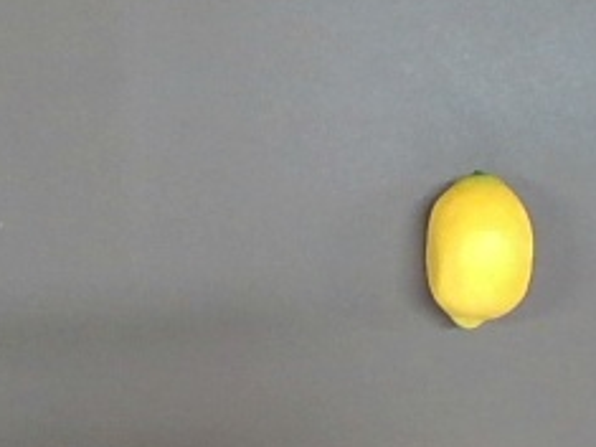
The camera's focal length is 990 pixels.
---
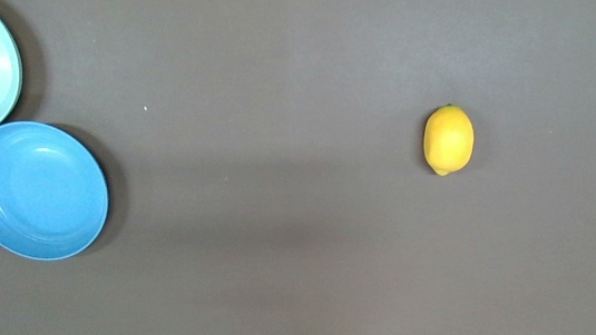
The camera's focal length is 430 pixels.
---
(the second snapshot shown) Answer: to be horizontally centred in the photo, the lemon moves left.
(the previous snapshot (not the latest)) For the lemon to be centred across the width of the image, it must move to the left.
